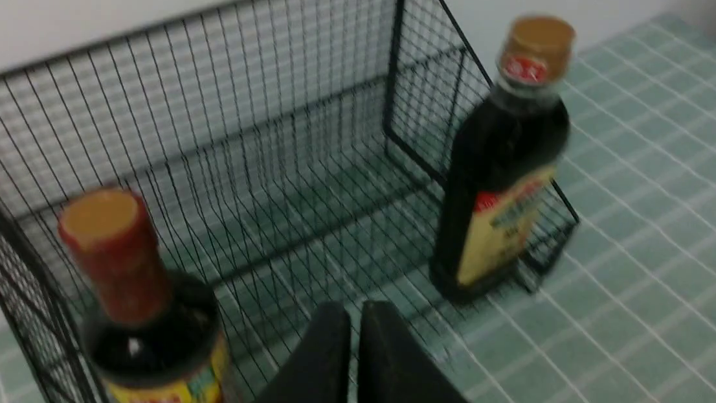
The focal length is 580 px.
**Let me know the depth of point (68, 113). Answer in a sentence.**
The range from the camera to point (68, 113) is 390 millimetres.

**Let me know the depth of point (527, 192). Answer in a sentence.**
The range from the camera to point (527, 192) is 381 millimetres.

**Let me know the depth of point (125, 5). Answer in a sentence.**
The range from the camera to point (125, 5) is 375 millimetres.

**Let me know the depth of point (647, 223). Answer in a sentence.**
The range from the camera to point (647, 223) is 611 millimetres.

